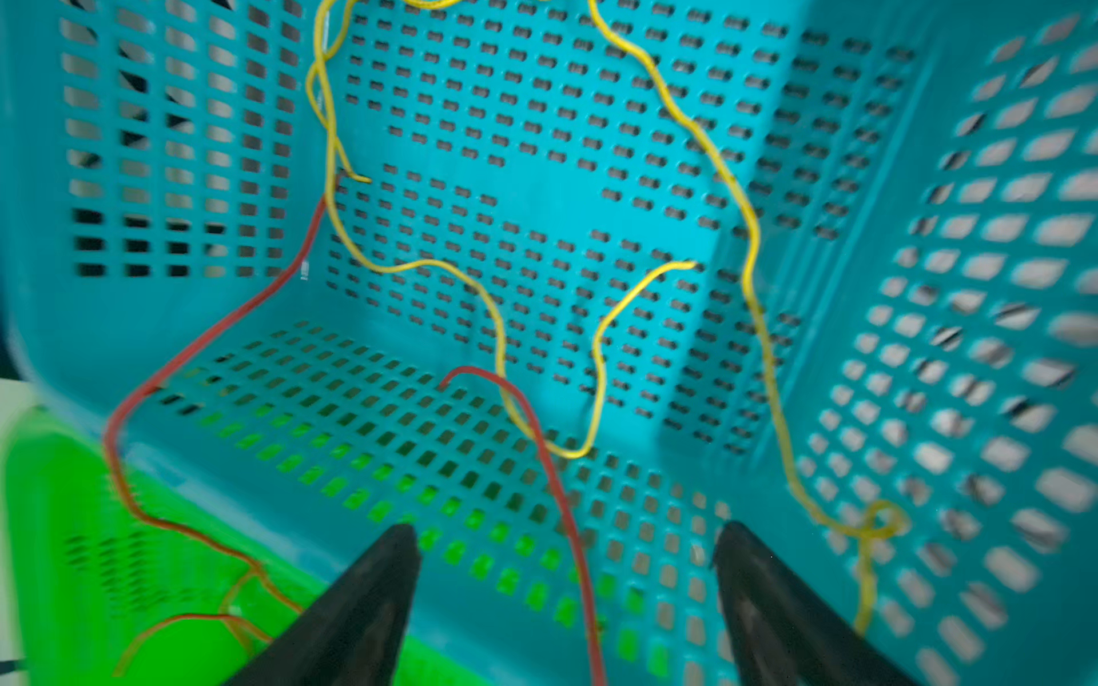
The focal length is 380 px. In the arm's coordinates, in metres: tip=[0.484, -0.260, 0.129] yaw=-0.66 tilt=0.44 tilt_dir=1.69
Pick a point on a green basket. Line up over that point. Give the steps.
Green basket: at (108, 575)
Where the gripper would land: (623, 407)
Offset right in the picture ≈ -0.302 m
Offset up in the picture ≈ -0.109 m
Picture right, in the arm's axes = (cos(yaw), sin(yaw)) = (cos(-0.66), sin(-0.66)) = (0.790, -0.613)
Picture up, in the arm's axes = (-sin(yaw), cos(yaw)) = (0.613, 0.790)
Move = offset right · picture right + offset up · picture up = -0.302 · (0.790, -0.613) + (-0.109) · (0.613, 0.790) = (-0.305, 0.099) m
Goal = tip + move = (0.484, -0.260) + (-0.305, 0.099) = (0.179, -0.161) m
Distance to move = √((-0.305)² + 0.099²) = 0.321 m
Already lined up (within 0.02 m)? 0.321 ≥ 0.02, so no
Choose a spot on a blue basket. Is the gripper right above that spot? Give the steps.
Blue basket: at (901, 122)
Where the gripper would land: (623, 407)
Offset right in the picture ≈ 0.100 m
Offset up in the picture ≈ 0.113 m
Picture right, in the arm's axes = (cos(yaw), sin(yaw)) = (cos(-0.66), sin(-0.66)) = (0.790, -0.613)
Picture up, in the arm's axes = (-sin(yaw), cos(yaw)) = (0.613, 0.790)
Move = offset right · picture right + offset up · picture up = 0.100 · (0.790, -0.613) + 0.113 · (0.613, 0.790) = (0.148, 0.028) m
Goal = tip + move = (0.484, -0.260) + (0.148, 0.028) = (0.632, -0.232) m
Distance to move = √(0.148² + 0.028²) = 0.151 m
Lined up (within 0.02 m)? 0.151 ≥ 0.02, so no
